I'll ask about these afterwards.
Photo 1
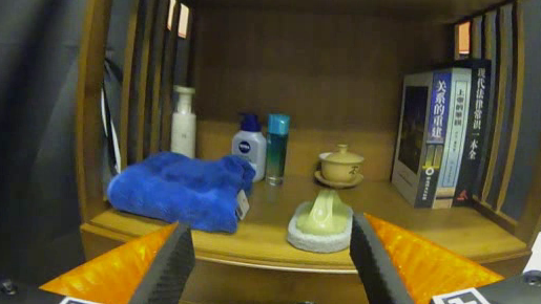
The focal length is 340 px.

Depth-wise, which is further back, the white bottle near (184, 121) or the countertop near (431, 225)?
the white bottle
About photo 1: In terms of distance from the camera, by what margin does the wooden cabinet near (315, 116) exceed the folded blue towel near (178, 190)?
27.1 centimeters
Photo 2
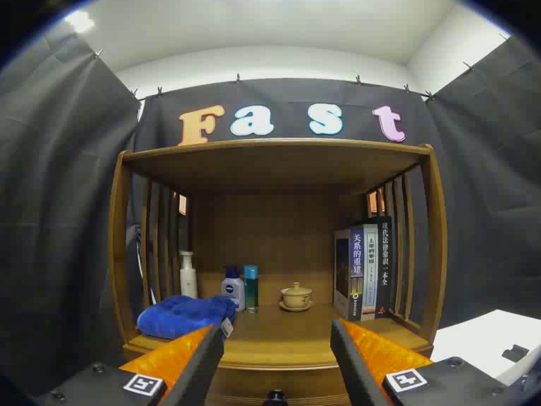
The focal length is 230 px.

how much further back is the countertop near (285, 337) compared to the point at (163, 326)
6.4 centimeters
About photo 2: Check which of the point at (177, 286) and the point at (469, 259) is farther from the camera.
the point at (469, 259)
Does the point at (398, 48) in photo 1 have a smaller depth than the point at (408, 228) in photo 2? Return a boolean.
false
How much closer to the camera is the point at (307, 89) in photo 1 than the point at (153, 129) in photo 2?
80.6 centimeters
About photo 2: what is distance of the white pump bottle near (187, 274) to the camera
56.1 centimeters
